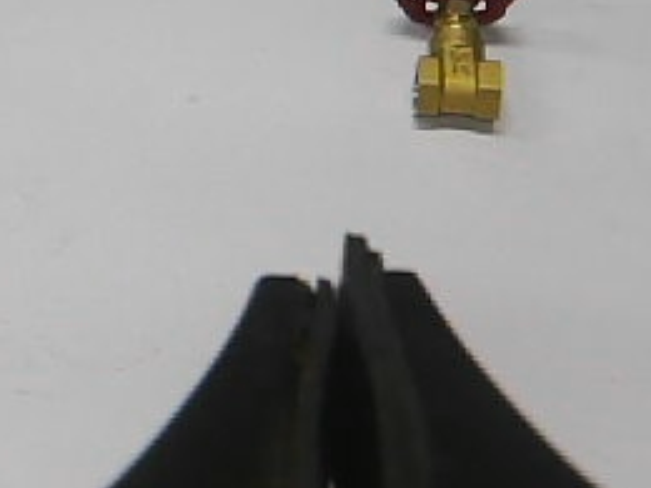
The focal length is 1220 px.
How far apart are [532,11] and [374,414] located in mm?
472

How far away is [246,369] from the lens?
10.4cm

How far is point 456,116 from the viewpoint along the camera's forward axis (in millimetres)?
496

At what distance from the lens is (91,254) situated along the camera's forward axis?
1.433ft

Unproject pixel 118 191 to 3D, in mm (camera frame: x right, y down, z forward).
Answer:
(-77, -20, 458)

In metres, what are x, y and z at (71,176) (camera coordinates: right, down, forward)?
(-0.095, -0.025, 0.462)

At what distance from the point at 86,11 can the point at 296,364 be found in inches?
17.70

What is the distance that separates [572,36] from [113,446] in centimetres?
27.4

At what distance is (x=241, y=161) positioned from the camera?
18.60 inches

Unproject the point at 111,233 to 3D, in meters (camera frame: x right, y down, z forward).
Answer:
(-0.077, -0.004, 0.443)

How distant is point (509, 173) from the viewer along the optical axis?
1.563 ft

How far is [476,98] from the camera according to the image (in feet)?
1.579

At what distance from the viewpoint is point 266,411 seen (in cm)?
9.6

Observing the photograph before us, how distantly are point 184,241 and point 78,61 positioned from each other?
110 millimetres

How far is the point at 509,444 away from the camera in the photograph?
0.297ft

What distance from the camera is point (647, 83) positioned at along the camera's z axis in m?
0.516

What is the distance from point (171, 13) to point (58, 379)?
0.634 feet

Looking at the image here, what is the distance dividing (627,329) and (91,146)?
0.209 meters
